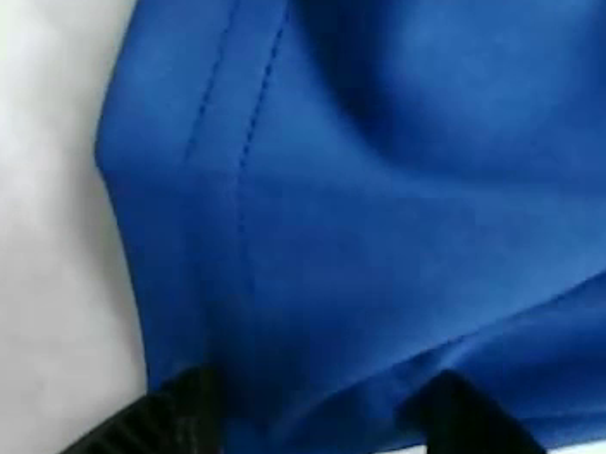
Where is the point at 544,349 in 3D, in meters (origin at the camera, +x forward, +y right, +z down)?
(0.123, 0.038, 0.019)

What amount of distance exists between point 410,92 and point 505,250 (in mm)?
26

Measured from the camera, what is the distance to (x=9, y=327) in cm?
12.5

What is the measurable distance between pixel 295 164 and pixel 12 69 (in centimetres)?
4.5

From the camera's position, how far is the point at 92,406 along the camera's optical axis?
129 millimetres

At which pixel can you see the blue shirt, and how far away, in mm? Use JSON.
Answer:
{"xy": [445, 126], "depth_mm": 111}

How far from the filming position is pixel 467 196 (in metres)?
0.112

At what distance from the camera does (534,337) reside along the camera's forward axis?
123 mm

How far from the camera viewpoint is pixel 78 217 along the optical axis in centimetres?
12.1

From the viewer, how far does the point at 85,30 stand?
115 millimetres

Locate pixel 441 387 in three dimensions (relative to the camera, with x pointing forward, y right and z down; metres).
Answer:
(0.121, 0.022, 0.025)

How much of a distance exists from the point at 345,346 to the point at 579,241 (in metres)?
0.036

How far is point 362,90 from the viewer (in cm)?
11.1

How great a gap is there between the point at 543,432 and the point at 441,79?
0.196 ft

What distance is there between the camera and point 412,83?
10.9cm
